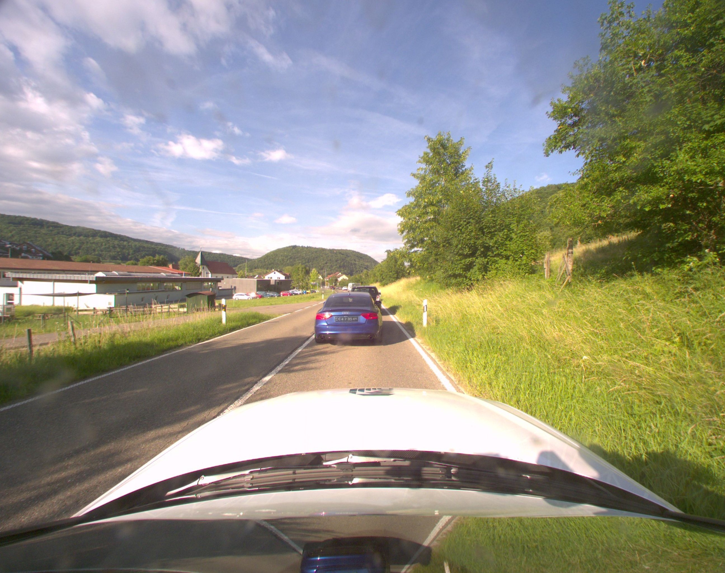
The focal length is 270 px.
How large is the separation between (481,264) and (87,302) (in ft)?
185

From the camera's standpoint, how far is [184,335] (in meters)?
7.93

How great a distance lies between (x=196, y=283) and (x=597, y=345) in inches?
2938

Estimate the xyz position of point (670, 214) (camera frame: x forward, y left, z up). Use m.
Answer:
(6.44, -7.20, 1.66)

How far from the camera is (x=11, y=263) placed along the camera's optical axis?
4748cm

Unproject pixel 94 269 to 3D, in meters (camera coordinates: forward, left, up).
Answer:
(58.74, 59.25, 3.19)

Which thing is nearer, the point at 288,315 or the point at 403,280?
the point at 288,315

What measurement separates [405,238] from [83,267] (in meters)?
73.6

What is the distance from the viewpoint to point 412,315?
39.5 ft

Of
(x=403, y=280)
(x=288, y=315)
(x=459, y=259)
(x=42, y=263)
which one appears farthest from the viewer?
(x=42, y=263)

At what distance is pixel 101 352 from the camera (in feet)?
18.4

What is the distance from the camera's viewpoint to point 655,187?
486 centimetres

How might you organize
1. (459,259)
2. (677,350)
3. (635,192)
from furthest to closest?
(459,259), (635,192), (677,350)

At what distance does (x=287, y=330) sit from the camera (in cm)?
951

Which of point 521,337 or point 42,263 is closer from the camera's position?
point 521,337

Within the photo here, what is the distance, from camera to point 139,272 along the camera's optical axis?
68567mm

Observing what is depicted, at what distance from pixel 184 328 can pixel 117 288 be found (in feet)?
169

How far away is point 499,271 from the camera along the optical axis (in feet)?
50.5

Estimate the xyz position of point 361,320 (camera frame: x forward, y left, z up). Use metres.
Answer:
(6.68, 0.15, -0.86)

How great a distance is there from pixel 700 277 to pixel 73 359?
461 inches

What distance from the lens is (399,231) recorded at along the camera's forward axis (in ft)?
85.8

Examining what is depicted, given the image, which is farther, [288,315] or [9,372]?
[288,315]

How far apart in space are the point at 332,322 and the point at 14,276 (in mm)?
63872
